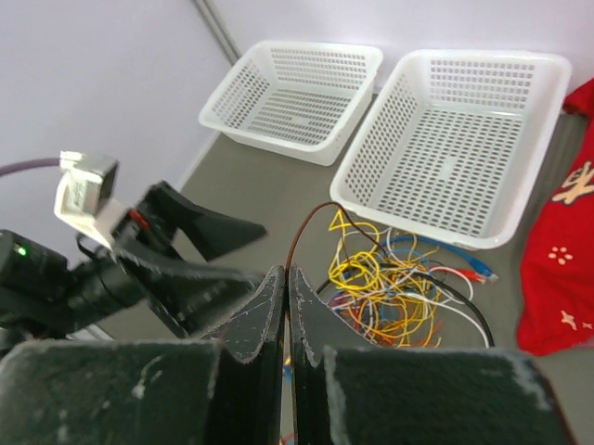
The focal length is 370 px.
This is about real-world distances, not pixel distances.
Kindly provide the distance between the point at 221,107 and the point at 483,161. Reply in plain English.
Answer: The segment joining the point at 221,107 and the point at 483,161 has a length of 55.6 cm.
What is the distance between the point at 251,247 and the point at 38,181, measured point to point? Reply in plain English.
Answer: distance from the point at 251,247 to the point at 38,181 is roughly 41.8 cm
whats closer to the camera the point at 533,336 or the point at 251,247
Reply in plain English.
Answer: In the comparison between the point at 533,336 and the point at 251,247, the closer to the camera is the point at 533,336.
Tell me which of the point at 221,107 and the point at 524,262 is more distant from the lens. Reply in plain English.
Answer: Looking at the point at 221,107 and the point at 524,262, the one further back is the point at 221,107.
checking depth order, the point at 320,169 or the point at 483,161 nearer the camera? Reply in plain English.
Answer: In the depth comparison of the point at 320,169 and the point at 483,161, the closer one is the point at 483,161.
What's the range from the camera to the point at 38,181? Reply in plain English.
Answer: Seen from the camera, the point at 38,181 lies at a depth of 67.6 cm.
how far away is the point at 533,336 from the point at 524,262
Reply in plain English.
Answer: Measured in 3D, the distance from the point at 524,262 to the point at 533,336 is 9.3 cm.
